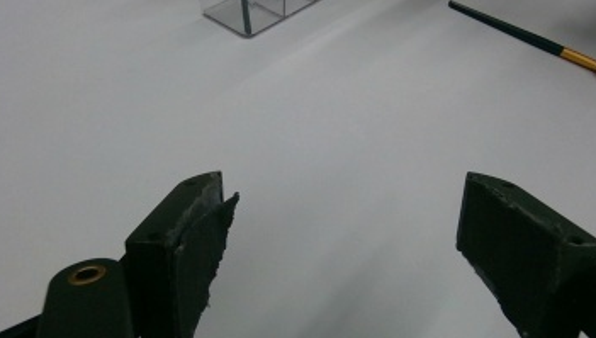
Between the point at 157,265 and the point at 371,233, the one lying at greater depth is the point at 371,233.
The depth of the point at 501,90 exceeds that of the point at 51,269 by 9.5 cm.
Seen from the camera, the point at 194,51 lies at a depth of 28.4 cm.
The image puts the point at 65,4 at a depth of 31.9 cm.
The camera sees the point at 294,109 at a depth of 24.7 cm.
Measured in 3D, the distance from the point at 194,51 to the point at 371,233 is 19.4 cm.
